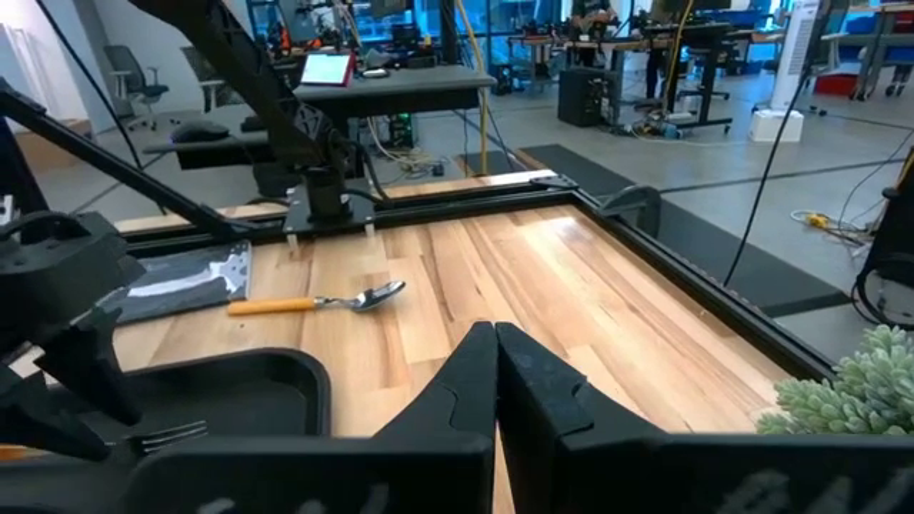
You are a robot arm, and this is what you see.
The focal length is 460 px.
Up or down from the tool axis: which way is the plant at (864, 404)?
Down

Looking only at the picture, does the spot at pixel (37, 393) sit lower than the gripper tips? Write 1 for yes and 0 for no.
1

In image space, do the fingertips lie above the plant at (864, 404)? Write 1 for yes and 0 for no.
1

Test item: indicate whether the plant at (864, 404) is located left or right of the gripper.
Right

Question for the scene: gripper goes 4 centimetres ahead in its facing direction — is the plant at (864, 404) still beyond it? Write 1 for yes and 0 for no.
1

